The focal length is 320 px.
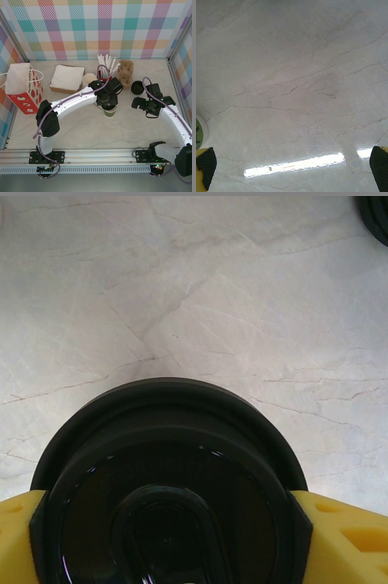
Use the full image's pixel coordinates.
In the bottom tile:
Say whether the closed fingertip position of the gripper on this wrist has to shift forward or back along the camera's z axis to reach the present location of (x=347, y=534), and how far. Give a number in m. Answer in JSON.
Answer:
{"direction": "back", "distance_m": 0.022}

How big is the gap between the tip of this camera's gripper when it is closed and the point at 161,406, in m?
0.031

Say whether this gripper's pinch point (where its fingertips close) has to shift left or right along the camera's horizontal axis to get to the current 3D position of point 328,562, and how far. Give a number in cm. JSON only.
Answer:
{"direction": "right", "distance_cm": 3.6}

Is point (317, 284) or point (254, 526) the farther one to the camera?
point (317, 284)

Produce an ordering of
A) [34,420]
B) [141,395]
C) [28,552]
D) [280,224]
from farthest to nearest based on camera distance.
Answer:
[280,224]
[34,420]
[141,395]
[28,552]

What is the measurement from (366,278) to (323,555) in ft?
0.856

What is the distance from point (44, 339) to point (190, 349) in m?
0.103

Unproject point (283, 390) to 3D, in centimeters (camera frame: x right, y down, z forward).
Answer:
(7.1, 0.0, 25.9)

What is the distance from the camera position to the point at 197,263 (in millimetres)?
232

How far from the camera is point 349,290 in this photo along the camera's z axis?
0.267 metres

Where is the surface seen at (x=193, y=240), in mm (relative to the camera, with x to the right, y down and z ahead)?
(-1, -108, 230)

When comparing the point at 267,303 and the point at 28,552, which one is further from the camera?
the point at 267,303

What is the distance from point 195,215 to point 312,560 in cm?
22.7

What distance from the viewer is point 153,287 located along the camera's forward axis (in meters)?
0.226

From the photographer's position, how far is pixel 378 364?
281 mm

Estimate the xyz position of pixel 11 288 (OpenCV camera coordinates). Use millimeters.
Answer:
(-122, -68, 201)

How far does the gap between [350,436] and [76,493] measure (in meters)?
0.259

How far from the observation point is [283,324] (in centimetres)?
25.5

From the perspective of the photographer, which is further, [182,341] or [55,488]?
[182,341]

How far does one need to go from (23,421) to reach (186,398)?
16.6 cm

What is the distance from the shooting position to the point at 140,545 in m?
0.084

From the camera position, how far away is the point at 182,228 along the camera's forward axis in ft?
0.746

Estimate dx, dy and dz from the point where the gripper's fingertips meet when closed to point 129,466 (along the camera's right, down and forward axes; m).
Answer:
(-0.009, -0.016, -0.012)

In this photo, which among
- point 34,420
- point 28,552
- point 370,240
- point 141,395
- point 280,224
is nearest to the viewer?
point 28,552

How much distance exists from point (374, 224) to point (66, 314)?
237 mm

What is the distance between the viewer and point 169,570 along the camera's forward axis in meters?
0.086

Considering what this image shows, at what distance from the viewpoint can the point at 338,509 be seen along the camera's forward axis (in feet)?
0.264
